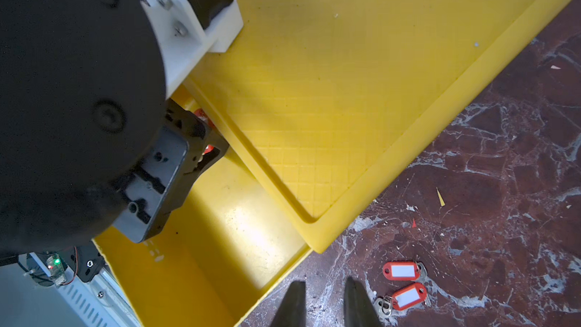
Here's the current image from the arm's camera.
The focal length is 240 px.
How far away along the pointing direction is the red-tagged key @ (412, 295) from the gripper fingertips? around 15.2 cm
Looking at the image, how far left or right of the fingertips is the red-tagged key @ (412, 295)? 11.8 cm to the right
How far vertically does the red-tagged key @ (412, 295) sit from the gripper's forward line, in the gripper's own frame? 22.1 cm down
